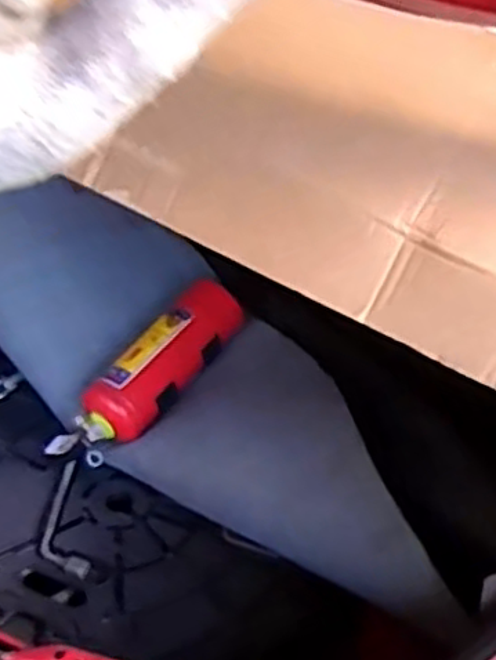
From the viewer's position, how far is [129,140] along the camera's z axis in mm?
861

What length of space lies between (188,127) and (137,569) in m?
0.659

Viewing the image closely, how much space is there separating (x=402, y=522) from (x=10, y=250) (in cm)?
81.3

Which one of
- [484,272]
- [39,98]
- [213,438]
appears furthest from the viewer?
[213,438]

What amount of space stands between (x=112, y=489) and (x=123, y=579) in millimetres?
180

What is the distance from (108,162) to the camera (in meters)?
0.878

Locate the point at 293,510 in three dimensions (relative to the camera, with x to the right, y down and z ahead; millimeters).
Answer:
(62, 245, 1117)

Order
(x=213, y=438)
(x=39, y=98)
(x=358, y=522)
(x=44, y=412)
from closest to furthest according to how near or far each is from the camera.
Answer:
(x=39, y=98), (x=358, y=522), (x=213, y=438), (x=44, y=412)

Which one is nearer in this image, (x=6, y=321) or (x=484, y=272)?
(x=484, y=272)

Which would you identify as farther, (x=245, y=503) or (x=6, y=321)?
(x=6, y=321)

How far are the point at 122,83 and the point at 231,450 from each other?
998 millimetres

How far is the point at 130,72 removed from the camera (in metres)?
0.215

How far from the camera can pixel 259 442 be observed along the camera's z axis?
1165 millimetres

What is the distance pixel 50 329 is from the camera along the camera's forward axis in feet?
4.784

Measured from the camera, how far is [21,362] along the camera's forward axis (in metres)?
1.485

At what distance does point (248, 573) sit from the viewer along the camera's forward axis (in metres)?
1.190

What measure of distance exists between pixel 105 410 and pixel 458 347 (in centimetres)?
65.6

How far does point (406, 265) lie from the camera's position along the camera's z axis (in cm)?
82.3

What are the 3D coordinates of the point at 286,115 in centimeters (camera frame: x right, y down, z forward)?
(3.9, -21.0, 84.7)

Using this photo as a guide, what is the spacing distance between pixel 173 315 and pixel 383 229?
0.606 meters

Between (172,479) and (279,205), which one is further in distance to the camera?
(172,479)

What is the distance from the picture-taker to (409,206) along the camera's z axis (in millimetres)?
823

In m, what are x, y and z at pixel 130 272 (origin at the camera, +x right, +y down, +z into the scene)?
(-0.194, -0.093, 1.406)
